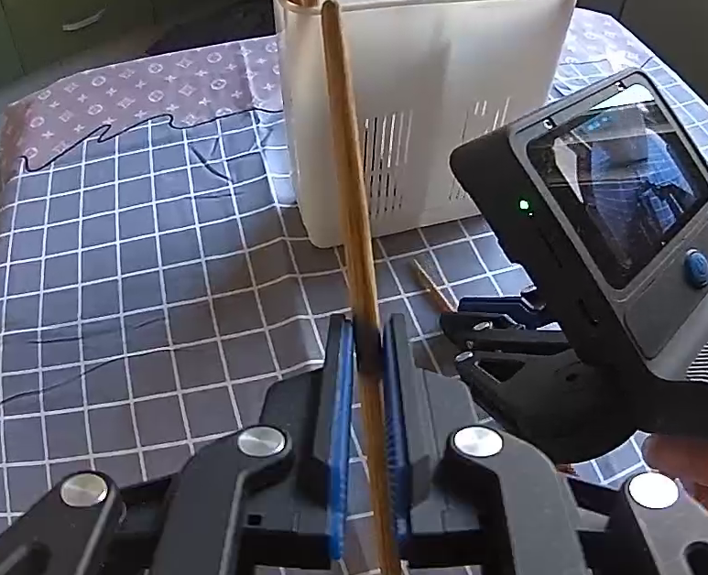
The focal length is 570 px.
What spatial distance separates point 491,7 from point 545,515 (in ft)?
0.701

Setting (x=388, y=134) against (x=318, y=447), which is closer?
(x=318, y=447)

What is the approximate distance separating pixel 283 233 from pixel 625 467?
23.6cm

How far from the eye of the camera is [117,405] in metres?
0.273

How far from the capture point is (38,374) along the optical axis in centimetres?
27.8

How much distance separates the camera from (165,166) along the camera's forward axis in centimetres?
37.2

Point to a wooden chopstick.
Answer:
(356, 237)

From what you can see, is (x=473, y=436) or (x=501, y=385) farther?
(x=501, y=385)

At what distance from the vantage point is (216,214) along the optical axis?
1.141 ft

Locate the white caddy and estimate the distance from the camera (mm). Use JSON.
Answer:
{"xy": [425, 109], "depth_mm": 259}

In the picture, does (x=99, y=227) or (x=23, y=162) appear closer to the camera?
(x=99, y=227)

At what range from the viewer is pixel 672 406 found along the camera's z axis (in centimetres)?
13.0

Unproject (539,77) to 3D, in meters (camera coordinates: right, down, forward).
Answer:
(0.095, -0.104, 0.261)

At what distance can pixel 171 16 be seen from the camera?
65.62 inches

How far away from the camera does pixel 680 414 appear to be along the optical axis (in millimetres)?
128

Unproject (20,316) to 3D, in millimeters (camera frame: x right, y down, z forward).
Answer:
(-200, 25, 298)

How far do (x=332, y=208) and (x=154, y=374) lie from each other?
5.18 inches

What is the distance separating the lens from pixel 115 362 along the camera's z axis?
0.940ft

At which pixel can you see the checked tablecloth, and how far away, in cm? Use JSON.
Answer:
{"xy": [150, 255], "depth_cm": 32.9}

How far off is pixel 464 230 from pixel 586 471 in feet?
0.539
